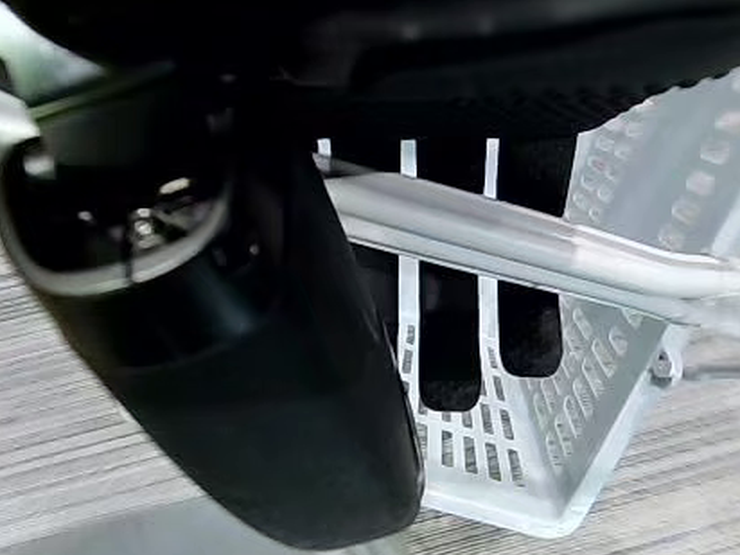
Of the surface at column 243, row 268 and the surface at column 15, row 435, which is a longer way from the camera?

The surface at column 15, row 435, it's more distant.

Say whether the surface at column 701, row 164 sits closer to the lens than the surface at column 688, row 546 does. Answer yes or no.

Yes

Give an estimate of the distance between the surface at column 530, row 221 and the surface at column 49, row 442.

Estimated: 720mm.

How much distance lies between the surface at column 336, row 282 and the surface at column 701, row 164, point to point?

Approximately 231mm.

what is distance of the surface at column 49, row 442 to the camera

It's about 656mm away.

